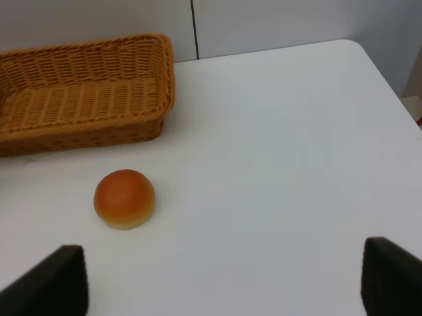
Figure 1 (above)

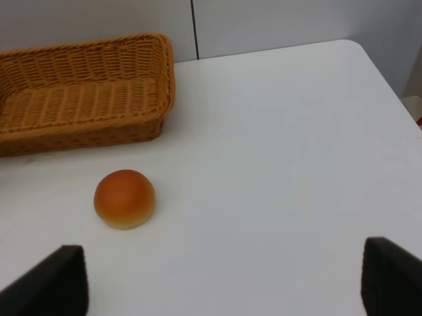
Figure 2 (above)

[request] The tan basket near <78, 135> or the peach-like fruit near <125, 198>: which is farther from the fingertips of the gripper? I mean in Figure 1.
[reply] the tan basket
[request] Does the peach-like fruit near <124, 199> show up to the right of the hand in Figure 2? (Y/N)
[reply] N
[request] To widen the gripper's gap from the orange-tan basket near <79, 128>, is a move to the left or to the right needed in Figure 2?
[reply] right
